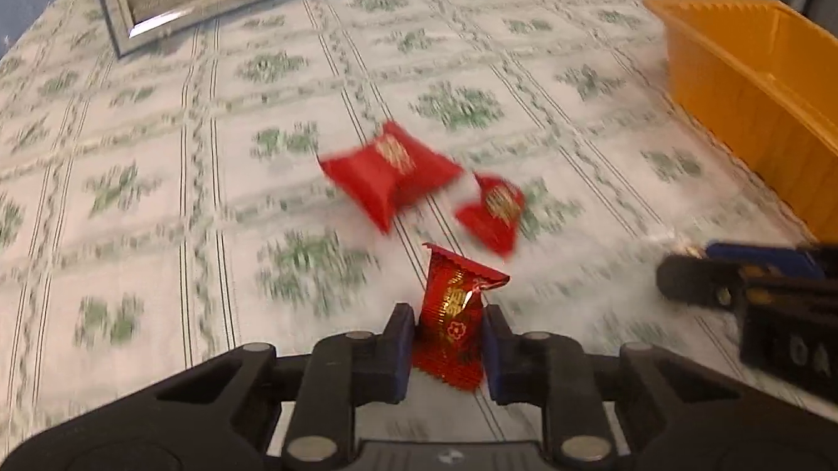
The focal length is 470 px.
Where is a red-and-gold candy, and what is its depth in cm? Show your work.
Position in the image: (453, 319)
Endpoints: (436, 378), (468, 259)
Span in the image = sqrt((468 - 436)^2 + (378 - 259)^2) = 123 px
Actual span: about 4.1 cm
Distance from the camera = focal length * actual span / span in the image = 470 * 4.1 / 123 = 15.7 cm
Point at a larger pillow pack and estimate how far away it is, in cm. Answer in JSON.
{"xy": [390, 175], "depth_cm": 19.6}
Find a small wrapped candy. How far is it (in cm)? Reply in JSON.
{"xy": [494, 209], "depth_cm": 20.5}
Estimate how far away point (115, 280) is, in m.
0.174
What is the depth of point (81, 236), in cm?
18.8
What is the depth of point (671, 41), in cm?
26.7
